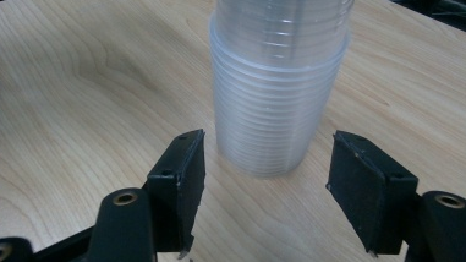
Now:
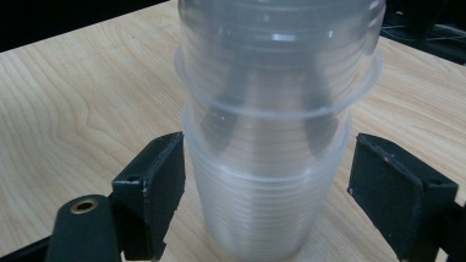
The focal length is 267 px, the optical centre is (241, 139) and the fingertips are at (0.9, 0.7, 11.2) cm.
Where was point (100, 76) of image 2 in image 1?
[115, 23]
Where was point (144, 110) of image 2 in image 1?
[159, 55]
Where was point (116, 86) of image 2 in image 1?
[131, 33]
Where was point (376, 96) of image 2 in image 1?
[372, 51]
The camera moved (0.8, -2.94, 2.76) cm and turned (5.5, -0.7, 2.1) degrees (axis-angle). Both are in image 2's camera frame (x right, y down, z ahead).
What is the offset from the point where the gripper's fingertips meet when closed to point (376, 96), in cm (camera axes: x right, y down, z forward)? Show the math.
Same point in image 1: (372, 51)
Lens distortion: small
With the camera's turn undone = (372, 51) rotated by (-5.5, 0.7, -2.1) degrees = (370, 74)
Shift in y = 74 - 96 = -22 px
Pixels from centre = 74 - 139 = -65 px
Depth = (focal length * move down - pixels from centre * move ahead) / shift = (267 * (-2.94) - (-65) * 2.76) / (-22) = (-784.98 - (-179.4)) / (-22) = -605.58 / (-22) = 27.5 cm
Right of the camera = (x - centre x) * depth / focal length = (376 - 241) * 27.5 / 267 = 13.9 cm
Down from the camera = (y - centre y) * depth / focal length = (96 - 139) * 27.5 / 267 = -4.4 cm
Offset = (right, down, depth) - fingertips = (13.9, -4.4, 27.5) - (0.9, 0.7, 11.2) = (13.0, -5.1, 16.3) cm
Between the fingers? no
